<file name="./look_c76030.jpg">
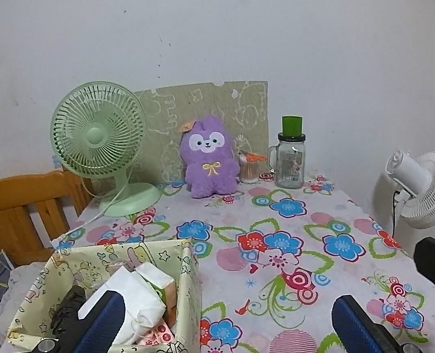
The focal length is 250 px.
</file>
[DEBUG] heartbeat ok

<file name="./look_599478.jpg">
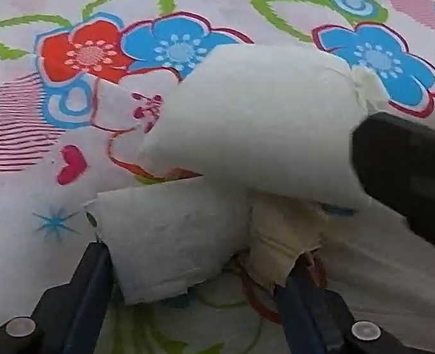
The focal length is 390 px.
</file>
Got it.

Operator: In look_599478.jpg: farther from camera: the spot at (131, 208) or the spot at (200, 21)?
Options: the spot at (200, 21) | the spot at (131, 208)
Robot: the spot at (200, 21)
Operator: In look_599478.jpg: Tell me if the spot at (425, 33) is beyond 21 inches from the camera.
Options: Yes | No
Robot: No
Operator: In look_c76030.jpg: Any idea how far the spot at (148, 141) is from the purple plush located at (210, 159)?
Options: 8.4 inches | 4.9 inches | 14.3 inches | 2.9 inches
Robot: 8.4 inches
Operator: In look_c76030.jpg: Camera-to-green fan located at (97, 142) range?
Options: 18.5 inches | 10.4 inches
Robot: 18.5 inches
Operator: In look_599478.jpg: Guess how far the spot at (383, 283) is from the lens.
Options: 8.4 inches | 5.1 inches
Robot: 5.1 inches
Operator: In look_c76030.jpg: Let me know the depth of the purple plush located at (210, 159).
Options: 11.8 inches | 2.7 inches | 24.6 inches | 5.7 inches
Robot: 24.6 inches
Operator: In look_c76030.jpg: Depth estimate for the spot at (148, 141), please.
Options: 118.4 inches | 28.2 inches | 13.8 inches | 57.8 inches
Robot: 28.2 inches
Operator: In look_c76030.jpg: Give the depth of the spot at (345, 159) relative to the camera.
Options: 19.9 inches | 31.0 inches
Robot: 31.0 inches
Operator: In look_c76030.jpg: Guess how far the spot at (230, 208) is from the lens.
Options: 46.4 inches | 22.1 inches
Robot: 22.1 inches
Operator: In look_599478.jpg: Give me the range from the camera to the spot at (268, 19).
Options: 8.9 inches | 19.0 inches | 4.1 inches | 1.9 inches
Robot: 8.9 inches
